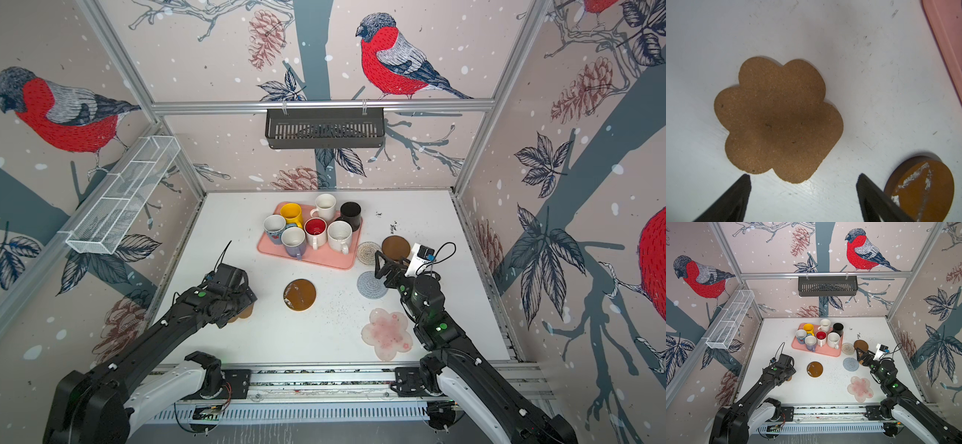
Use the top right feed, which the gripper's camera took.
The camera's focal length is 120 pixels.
- Now determine: pixel (911, 133) or pixel (818, 139), which is farther from the camera?
- Pixel (911, 133).
- Tell me how far into the scene pixel (790, 144) sits, measured from the camera. I need it in millimeters. No need to be exact.
- 129 millimetres.
- Give the depth of pixel (666, 124) relative to the camera. I need it in millimeters. No need to be exact.
- 100 millimetres.
- The tan coaster at (778, 119) — depth, in millimeters? No need to be exact.
- 121 millimetres.
- How much distance separates the camera from pixel (716, 188), in millimeters? No need to be exact.
- 119 millimetres.
- Give me the depth of pixel (832, 145). I need it in millimeters. No need to be exact.
- 141 millimetres.
- So how far away from us is pixel (690, 149) in this picture, in millimeters? No need to be exact.
- 108 millimetres.
